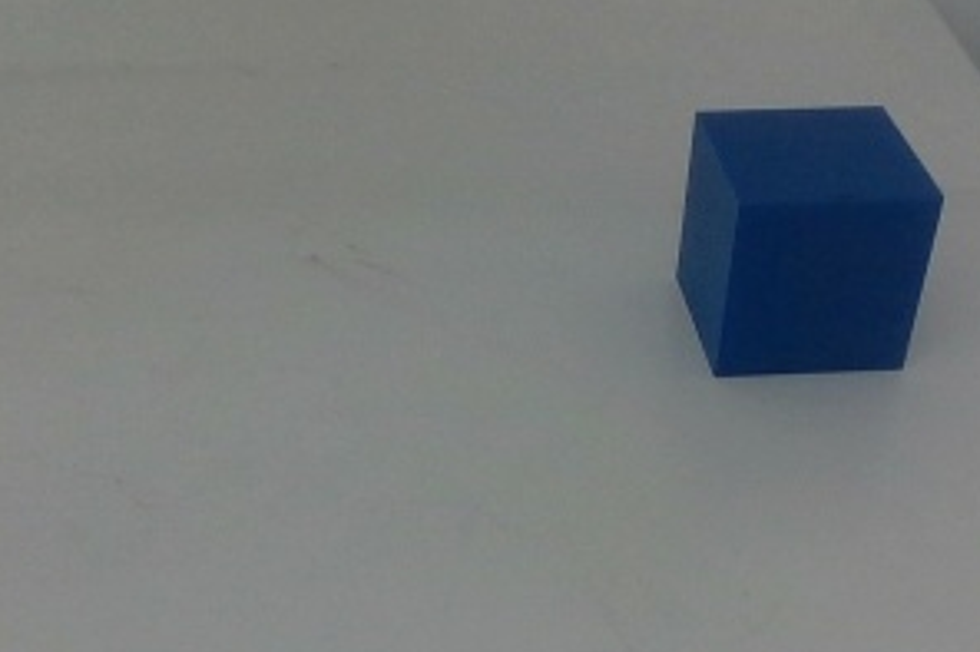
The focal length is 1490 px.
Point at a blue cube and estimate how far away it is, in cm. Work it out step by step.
Position in the image: (809, 230)
Edges: (807, 112), (814, 370)
Size in the image = √((814 - 807)² + (370 - 112)²) = 258 px
Real size ≈ 6.6 cm
Distance from the camera = focal length · real size / size in the image = 1490 · 6.6 / 258 = 38.1 cm
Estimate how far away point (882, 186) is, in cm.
35.8
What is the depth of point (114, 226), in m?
0.441
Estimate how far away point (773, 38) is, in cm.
56.3
